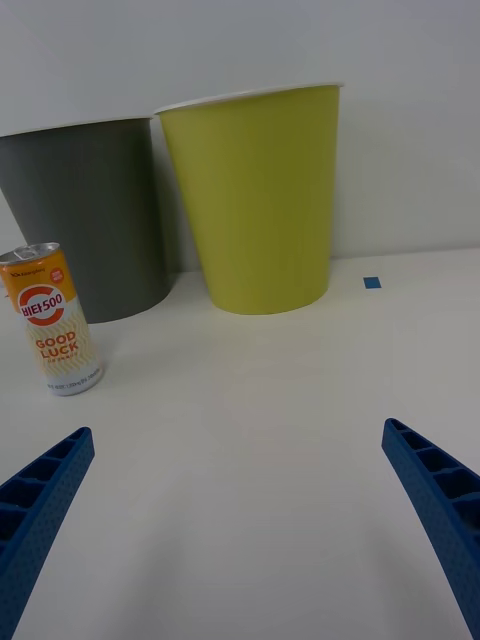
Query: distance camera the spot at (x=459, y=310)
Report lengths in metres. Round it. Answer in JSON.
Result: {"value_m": 0.41}
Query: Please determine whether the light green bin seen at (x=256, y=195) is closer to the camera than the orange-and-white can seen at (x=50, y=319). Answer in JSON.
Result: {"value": false}
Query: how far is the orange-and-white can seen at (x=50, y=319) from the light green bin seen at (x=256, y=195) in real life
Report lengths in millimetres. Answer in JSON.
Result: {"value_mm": 226}
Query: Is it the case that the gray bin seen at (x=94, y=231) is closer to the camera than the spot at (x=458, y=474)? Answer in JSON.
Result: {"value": false}
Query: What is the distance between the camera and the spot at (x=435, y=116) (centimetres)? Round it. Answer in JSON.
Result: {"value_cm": 50}
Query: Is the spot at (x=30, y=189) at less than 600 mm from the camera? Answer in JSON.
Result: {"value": true}
